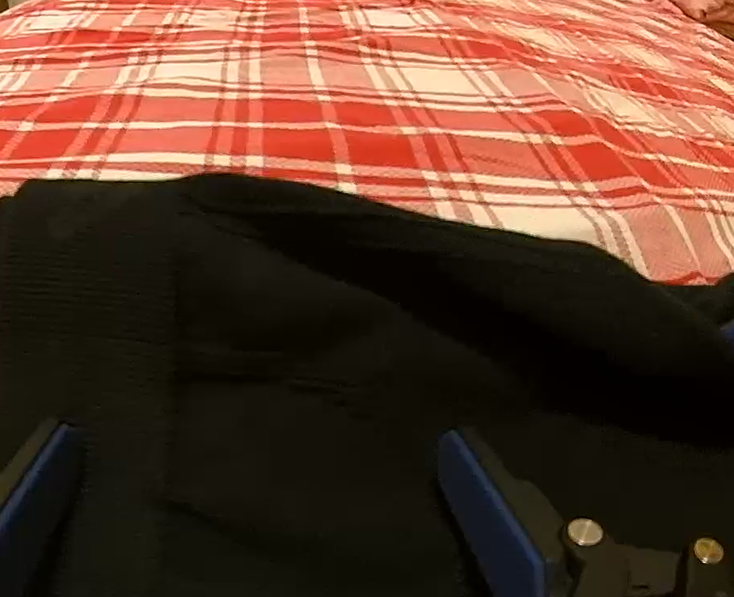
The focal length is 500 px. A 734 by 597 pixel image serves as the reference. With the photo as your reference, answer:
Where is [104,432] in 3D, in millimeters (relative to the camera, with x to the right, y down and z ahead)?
(-57, 30, 96)

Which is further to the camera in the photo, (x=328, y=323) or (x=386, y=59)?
(x=386, y=59)

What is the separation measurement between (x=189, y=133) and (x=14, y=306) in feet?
0.489

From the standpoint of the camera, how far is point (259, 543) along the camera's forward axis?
0.306 ft

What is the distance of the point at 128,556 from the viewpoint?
0.267 feet

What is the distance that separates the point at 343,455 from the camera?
11.1 cm

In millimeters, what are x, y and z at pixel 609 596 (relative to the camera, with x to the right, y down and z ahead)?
(38, 42, 57)

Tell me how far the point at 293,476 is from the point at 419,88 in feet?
0.872

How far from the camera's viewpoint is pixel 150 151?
8.22 inches

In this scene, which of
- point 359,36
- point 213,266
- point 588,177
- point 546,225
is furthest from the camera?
point 359,36

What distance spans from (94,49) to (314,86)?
189 mm

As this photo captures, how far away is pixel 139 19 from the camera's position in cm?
37.8

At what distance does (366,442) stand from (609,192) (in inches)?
7.42

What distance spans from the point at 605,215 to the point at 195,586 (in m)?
0.213

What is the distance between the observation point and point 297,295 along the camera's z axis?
4.90 inches

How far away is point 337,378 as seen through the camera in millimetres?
122

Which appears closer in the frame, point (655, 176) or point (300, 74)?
point (655, 176)

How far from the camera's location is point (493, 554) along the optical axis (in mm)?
81

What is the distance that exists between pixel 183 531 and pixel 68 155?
7.42 inches

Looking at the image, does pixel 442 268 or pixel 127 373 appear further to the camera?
pixel 442 268

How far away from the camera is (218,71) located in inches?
11.45

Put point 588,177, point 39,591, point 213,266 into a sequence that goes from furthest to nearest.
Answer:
point 588,177, point 213,266, point 39,591

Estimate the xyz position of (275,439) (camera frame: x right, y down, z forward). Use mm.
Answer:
(-20, 32, 109)
